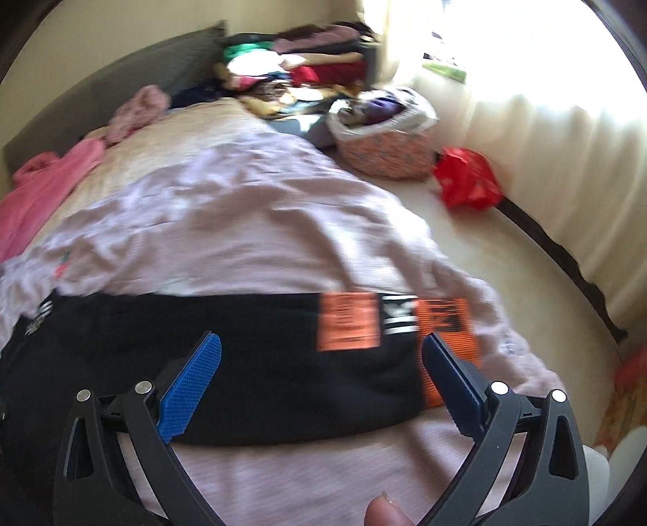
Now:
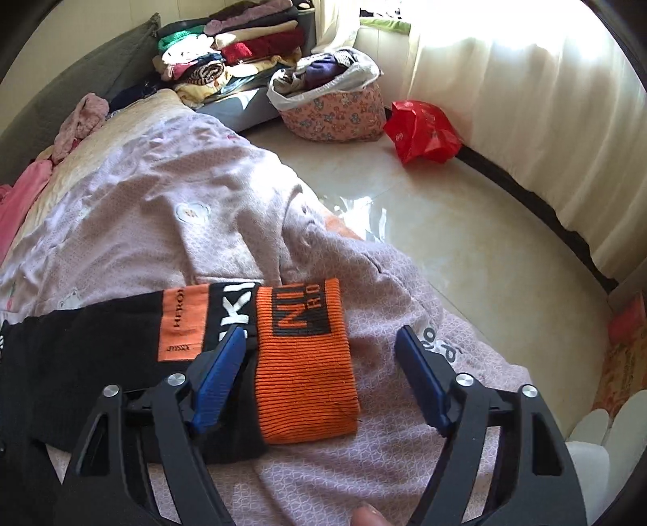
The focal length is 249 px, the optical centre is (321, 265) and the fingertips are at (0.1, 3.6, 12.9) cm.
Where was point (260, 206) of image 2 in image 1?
[404, 241]
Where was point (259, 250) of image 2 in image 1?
[405, 273]
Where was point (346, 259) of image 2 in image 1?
[466, 286]
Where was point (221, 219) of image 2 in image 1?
[367, 244]
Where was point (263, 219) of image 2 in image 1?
[409, 251]
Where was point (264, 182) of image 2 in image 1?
[399, 222]
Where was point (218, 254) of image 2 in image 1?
[370, 271]
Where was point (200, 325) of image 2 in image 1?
[371, 322]
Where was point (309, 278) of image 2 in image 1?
[446, 296]
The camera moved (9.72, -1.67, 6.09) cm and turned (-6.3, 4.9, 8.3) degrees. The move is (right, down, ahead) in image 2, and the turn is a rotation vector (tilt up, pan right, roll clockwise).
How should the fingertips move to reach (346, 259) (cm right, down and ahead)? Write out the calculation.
In image 1: (466, 286)
Lens distortion: too large to triangulate
Depth ≈ 13.5 cm
Right of the camera = (x - centre x) * depth / focal length = (346 - 321) * 13.5 / 249 = 1.4 cm
Down from the camera = (y - centre y) * depth / focal length = (259 - 265) * 13.5 / 249 = -0.3 cm
From the fingertips = (right, down, depth) - fingertips = (1.4, -0.3, 13.5) - (0.1, 3.6, 12.9) = (1.3, -3.9, 0.6) cm
If I closed now, would that point be between the fingertips? no
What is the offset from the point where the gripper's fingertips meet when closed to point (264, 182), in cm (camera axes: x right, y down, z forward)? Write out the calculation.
In image 1: (399, 222)
Lens distortion: too large to triangulate
Depth ≈ 18.7 cm
Right of the camera ≈ -4.6 cm
Down from the camera ≈ -6.6 cm
From the fingertips = (right, down, depth) - fingertips = (-4.6, -6.6, 18.7) - (0.1, 3.6, 12.9) = (-4.7, -10.2, 5.8) cm
If I closed now, would that point be between the fingertips? no
